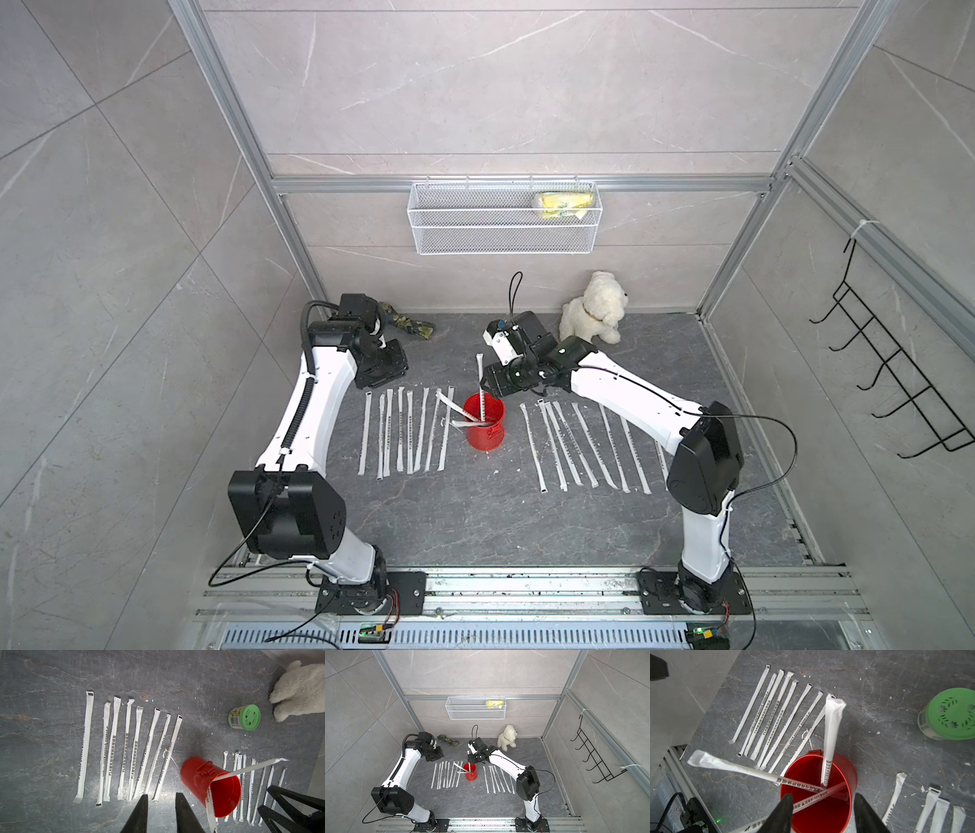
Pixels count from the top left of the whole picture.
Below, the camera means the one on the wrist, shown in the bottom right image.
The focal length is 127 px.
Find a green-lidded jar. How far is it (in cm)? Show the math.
Position in the image: (956, 713)
Edges: (954, 688), (954, 740)
Size in the image = 740 - 688 = 52 px
Actual size ≈ 6.9 cm
Distance = focal length × actual size / size in the image = 127 × 6.9 / 52 = 16.9 cm
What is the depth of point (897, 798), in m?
0.22
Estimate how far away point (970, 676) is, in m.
0.22
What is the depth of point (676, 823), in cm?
36.4
